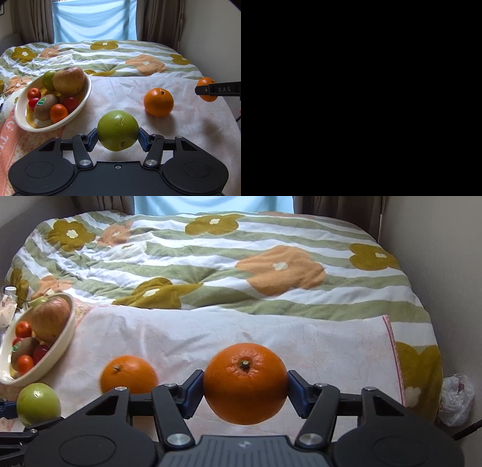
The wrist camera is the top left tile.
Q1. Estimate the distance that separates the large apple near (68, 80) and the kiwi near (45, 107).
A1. Straight line: 7.0 centimetres.

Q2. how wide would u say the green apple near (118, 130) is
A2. 4.7 centimetres or so.

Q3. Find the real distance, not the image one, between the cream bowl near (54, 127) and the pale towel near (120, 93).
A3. About 15.9 centimetres, straight-line.

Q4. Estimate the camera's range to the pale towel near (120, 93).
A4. Looks like 25.7 centimetres.

